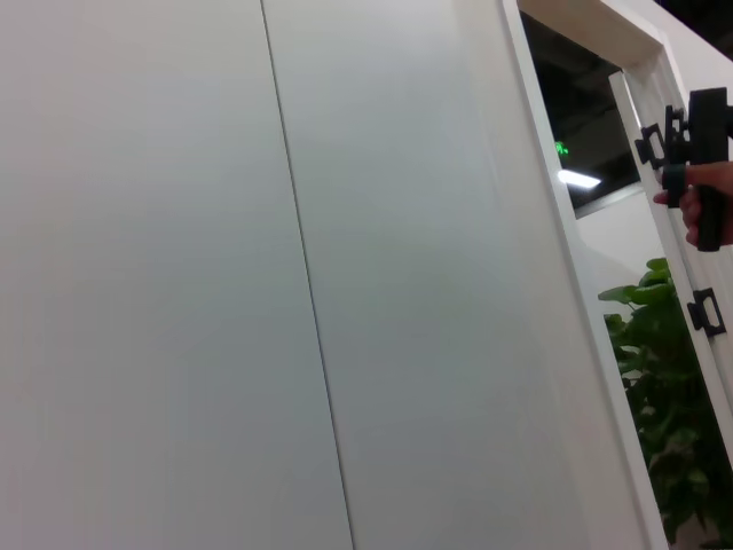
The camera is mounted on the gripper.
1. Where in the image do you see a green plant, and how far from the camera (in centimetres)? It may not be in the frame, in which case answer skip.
(670, 401), 349.9 cm
